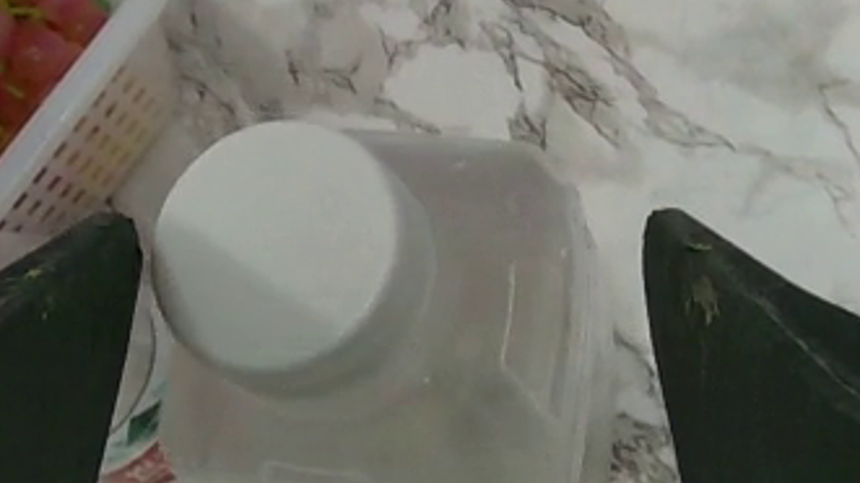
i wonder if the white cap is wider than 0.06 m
No.
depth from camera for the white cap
Depth: 0.145 m.
